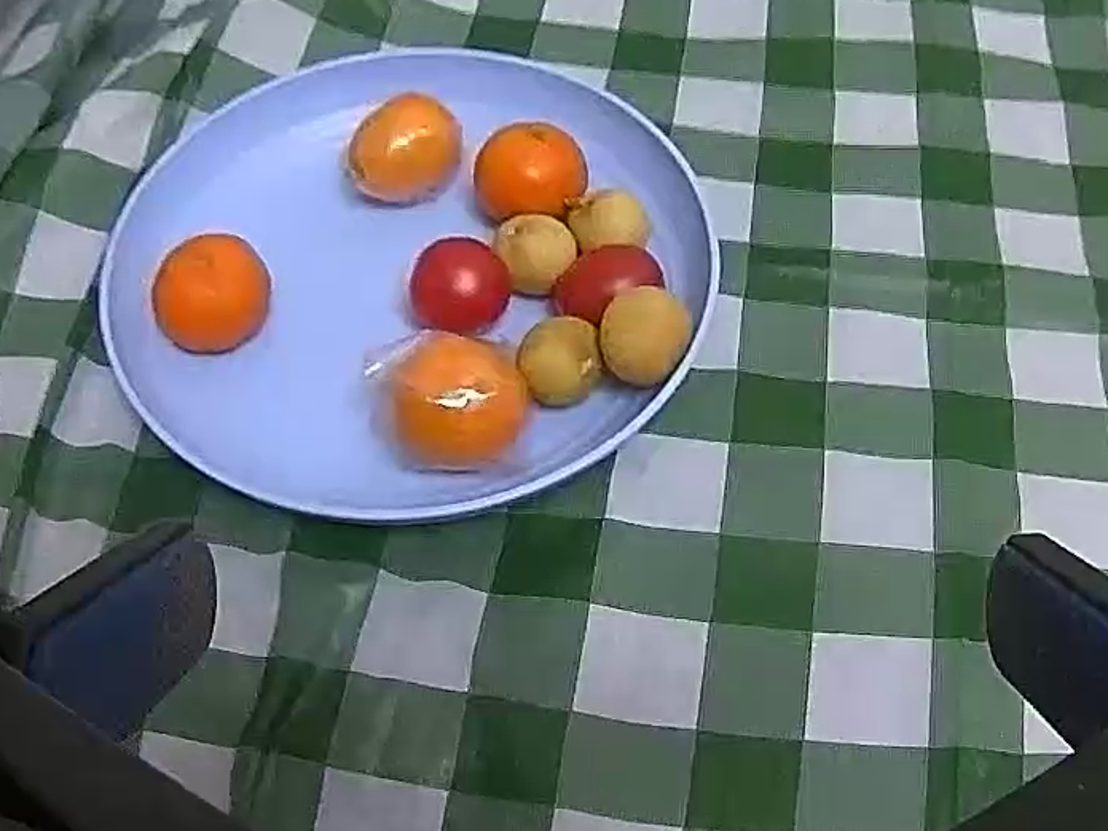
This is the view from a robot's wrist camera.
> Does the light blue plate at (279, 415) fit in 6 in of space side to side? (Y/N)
N
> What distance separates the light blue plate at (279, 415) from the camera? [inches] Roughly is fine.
approx. 14 in
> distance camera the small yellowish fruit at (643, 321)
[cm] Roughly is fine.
approx. 34 cm
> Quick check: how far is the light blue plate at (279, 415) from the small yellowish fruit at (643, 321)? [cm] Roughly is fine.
approx. 11 cm
